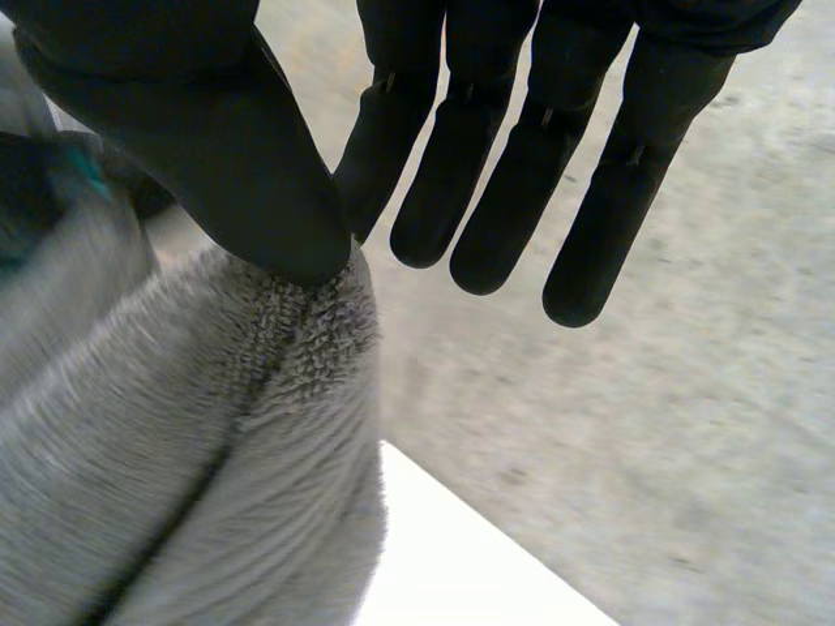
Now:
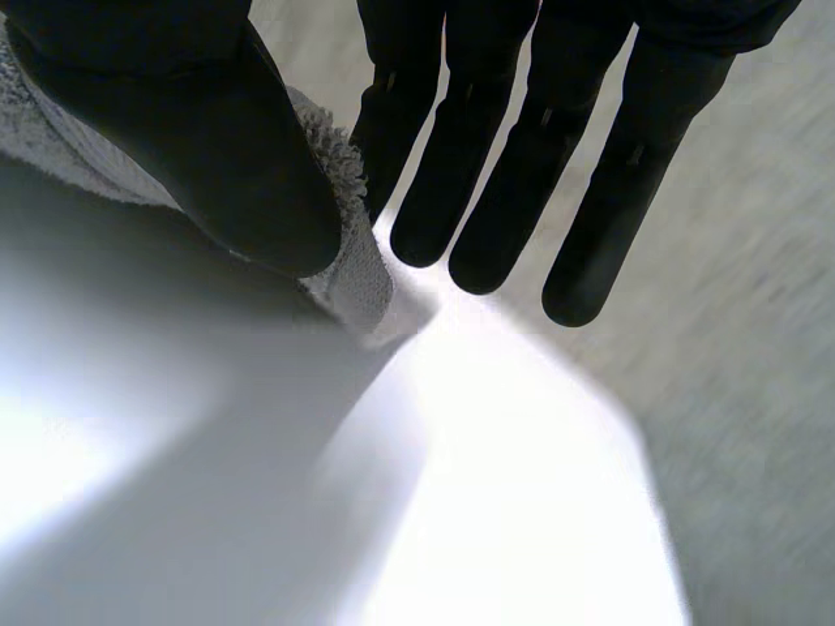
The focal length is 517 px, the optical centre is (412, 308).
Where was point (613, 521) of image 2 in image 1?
out of view
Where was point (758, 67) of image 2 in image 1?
out of view
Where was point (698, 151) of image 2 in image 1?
[833, 497]
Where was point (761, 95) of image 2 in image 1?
out of view
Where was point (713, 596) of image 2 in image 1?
out of view
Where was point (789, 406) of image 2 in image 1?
out of view
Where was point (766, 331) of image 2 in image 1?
out of view
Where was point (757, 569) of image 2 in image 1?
out of view
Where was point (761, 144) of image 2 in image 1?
out of view
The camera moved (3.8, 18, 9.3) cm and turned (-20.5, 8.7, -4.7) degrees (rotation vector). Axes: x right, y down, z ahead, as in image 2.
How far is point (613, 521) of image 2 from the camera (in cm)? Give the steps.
Match in image 1: out of view, so can't triangulate
Depth by eye ≈ 42.2 cm
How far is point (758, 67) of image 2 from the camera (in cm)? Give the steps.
Match in image 1: out of view, so can't triangulate
Depth by eye ≈ 48.1 cm
